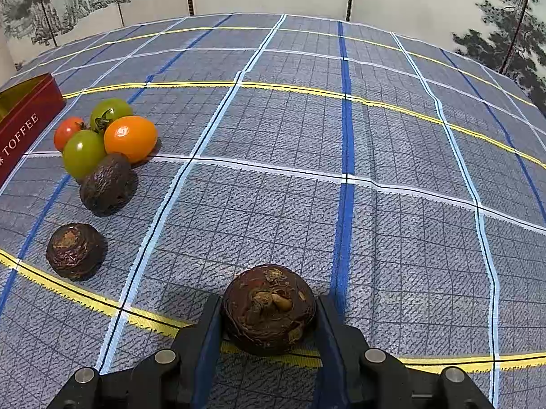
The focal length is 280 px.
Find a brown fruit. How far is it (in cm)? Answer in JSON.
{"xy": [268, 308], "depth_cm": 10.3}
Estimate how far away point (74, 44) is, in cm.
44.3
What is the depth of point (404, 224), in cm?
15.1
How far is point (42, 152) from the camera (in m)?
0.20
